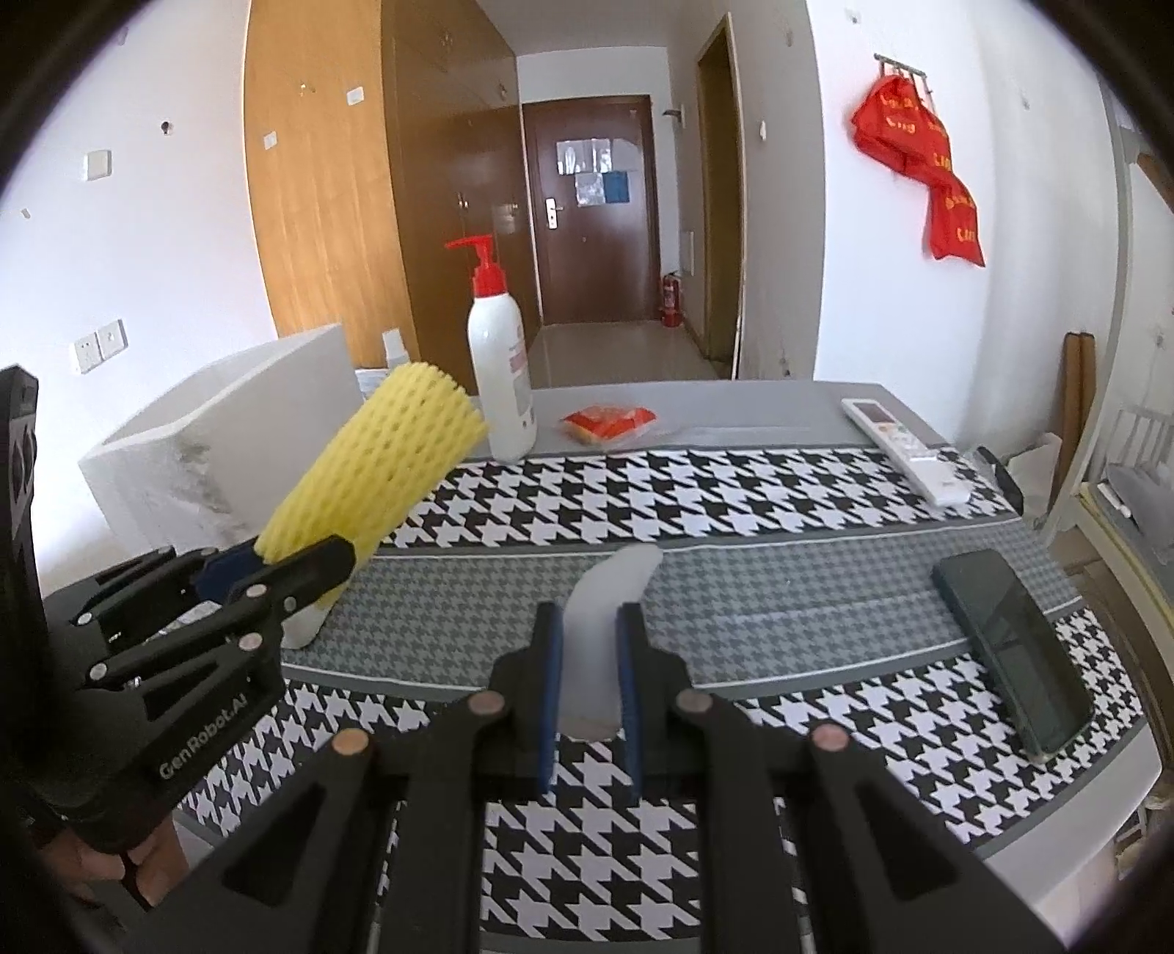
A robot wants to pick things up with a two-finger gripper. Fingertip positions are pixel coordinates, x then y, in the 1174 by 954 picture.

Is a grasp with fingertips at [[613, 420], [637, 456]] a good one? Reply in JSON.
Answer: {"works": false, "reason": "slips"}

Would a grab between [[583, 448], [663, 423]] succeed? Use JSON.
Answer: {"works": true}

